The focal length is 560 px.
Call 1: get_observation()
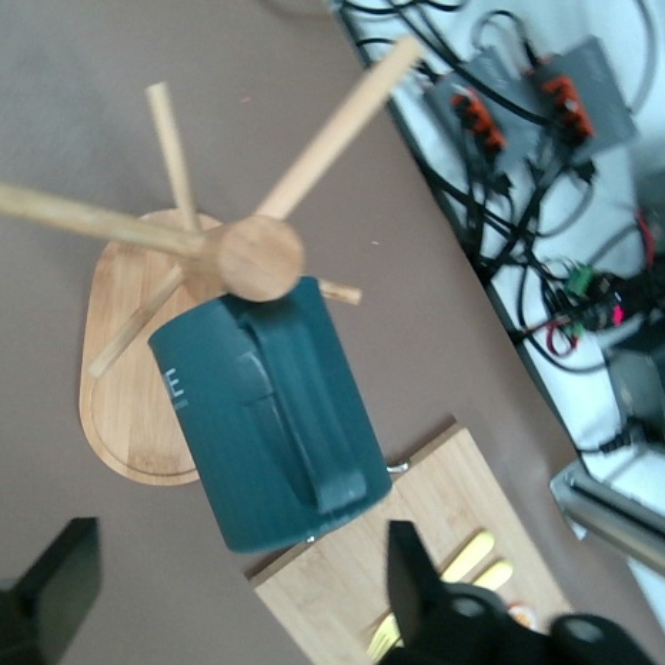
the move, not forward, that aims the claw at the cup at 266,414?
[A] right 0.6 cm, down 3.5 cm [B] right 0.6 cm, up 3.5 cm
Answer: [B]
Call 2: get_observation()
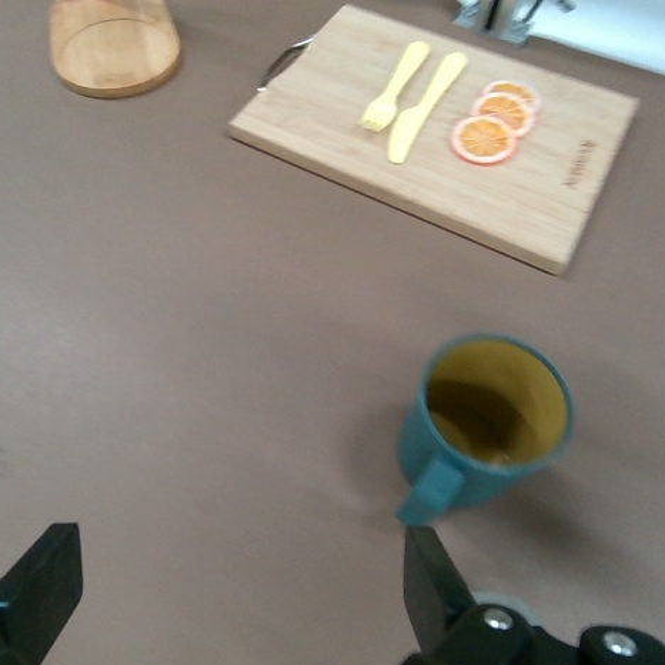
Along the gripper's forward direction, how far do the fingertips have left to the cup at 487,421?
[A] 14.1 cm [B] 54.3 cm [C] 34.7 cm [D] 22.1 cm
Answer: [D]
